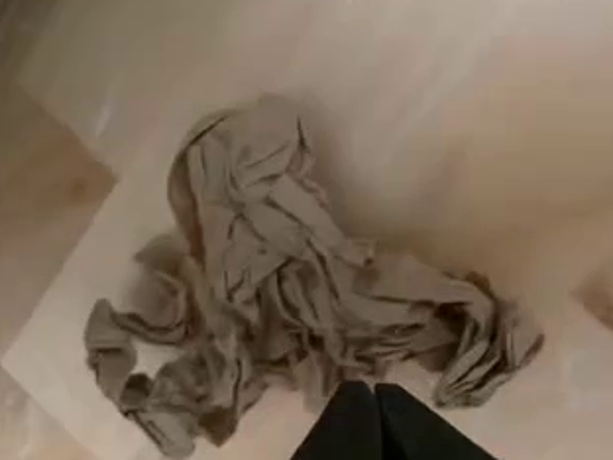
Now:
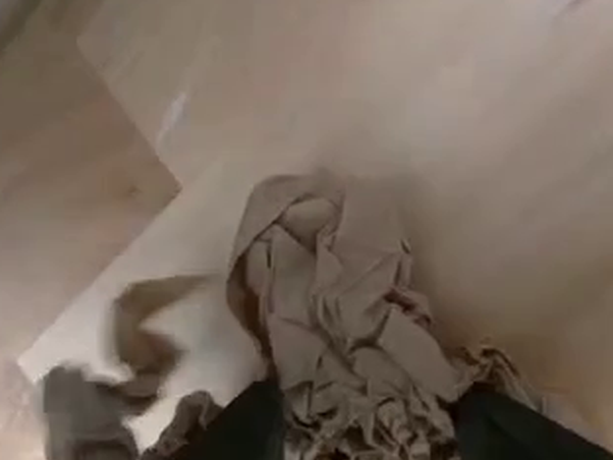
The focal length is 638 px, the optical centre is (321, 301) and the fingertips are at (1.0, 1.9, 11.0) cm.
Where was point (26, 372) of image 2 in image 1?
[9, 371]
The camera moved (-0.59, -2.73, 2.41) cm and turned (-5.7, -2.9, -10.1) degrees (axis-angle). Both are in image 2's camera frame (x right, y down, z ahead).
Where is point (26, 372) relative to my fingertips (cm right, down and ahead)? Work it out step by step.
Same point in image 1: (9, 371)
Lens distortion: small
With the camera's turn undone = (9, 371) rotated by (5.7, 2.9, 10.1) degrees = (47, 255)
Shift in y = 255 - 372 = -117 px
Pixels from centre = 255 - 301 = -46 px
Depth = (focal length * move down - pixels from centre * move ahead) / shift = (638 * (-2.73) - (-46) * 2.41) / (-117) = (-1741.74 - (-110.86)) / (-117) = -1630.88 / (-117) = 13.9 cm
Right of the camera = (x - centre x) * depth / focal length = (26 - 321) * 13.9 / 638 = -6.4 cm
Down from the camera = (y - centre y) * depth / focal length = (372 - 301) * 13.9 / 638 = 1.5 cm
From the fingertips = (right, down, depth) - fingertips = (-6.4, 1.5, 13.9) - (1.0, 1.9, 11.0) = (-7.4, -0.4, 2.9) cm
Is that point where the fingertips would close? no
